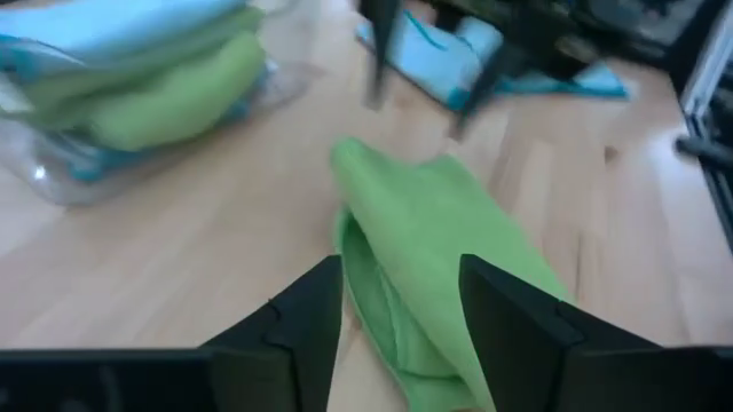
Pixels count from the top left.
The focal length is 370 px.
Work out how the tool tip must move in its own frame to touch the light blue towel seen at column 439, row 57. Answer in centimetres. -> In the end effector's own frame, reaching the light blue towel seen at column 439, row 57 takes a move of 6.6cm right, 7.4cm up and 34.5cm forward.
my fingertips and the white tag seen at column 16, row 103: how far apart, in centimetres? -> Measured at the fingertips, my distance to the white tag seen at column 16, row 103 is 21.6cm.
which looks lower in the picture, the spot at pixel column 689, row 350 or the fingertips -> The spot at pixel column 689, row 350 is lower in the picture.
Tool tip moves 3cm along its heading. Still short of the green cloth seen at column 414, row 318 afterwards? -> Yes.
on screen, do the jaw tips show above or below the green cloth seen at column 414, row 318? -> The jaw tips appear above the green cloth seen at column 414, row 318 in the 2D image.
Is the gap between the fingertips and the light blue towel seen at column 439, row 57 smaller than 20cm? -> No.
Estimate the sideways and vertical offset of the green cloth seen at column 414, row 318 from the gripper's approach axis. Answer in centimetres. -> To line the gripper up with the green cloth seen at column 414, row 318 in its own frame, it should move 1.3cm right and 6.3cm down.
